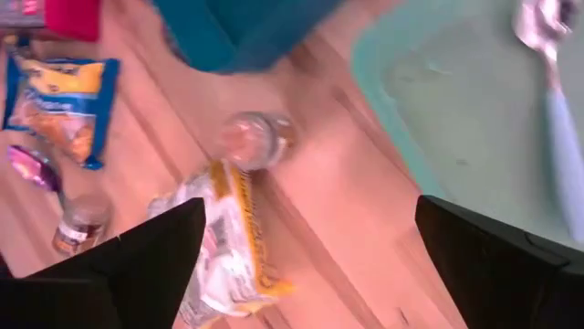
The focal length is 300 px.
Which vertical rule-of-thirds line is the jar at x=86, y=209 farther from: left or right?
right

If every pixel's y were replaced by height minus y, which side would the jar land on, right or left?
left

